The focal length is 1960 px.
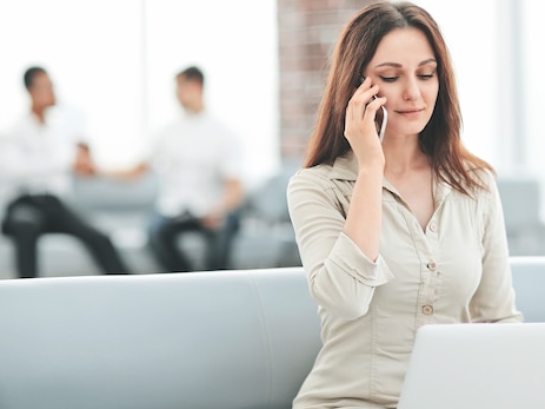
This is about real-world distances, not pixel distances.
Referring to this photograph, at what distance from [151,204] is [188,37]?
2.30 meters

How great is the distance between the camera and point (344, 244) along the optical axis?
148 inches

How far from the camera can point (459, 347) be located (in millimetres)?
3313

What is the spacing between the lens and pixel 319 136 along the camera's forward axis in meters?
4.23

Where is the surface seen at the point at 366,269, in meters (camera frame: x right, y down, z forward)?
(0.18, 0.12, 3.74)

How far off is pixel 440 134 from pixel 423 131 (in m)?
0.06

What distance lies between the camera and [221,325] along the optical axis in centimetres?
447

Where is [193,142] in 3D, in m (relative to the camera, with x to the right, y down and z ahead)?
(-0.45, -0.36, 11.26)

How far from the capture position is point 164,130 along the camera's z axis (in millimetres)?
11410

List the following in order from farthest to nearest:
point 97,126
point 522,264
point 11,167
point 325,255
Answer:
point 97,126 → point 11,167 → point 522,264 → point 325,255

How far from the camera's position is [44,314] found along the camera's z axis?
4288 mm

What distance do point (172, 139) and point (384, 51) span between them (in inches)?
287

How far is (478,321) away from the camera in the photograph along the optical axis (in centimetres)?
420

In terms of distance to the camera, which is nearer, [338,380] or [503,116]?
[338,380]

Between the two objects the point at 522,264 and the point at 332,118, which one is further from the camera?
the point at 522,264

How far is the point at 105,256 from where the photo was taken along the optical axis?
35.2 feet

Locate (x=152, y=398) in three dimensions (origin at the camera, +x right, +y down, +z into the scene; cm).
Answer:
(-27, 43, 439)

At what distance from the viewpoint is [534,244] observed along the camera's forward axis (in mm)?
10725

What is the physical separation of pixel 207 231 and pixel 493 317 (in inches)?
271

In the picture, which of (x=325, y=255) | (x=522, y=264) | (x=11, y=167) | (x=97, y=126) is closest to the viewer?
(x=325, y=255)

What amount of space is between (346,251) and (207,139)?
24.7ft

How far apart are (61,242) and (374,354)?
278 inches

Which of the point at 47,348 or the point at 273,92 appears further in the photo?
the point at 273,92
